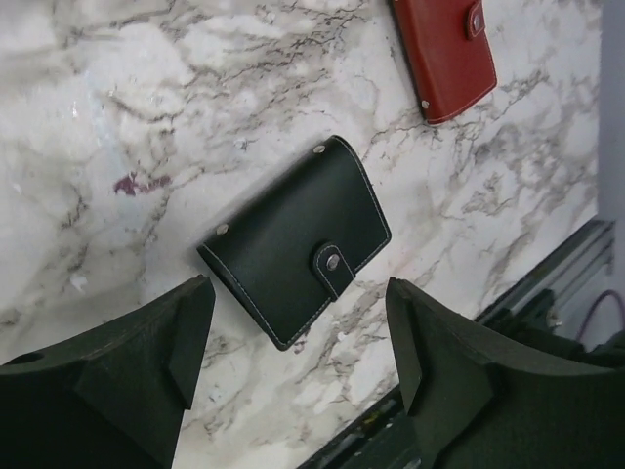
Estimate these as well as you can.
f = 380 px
where is the red wallet relative to the camera? answer as x, y, z in centimeters, using x right, y up, z backward.
Answer: (8.7, 14.1, -25.8)
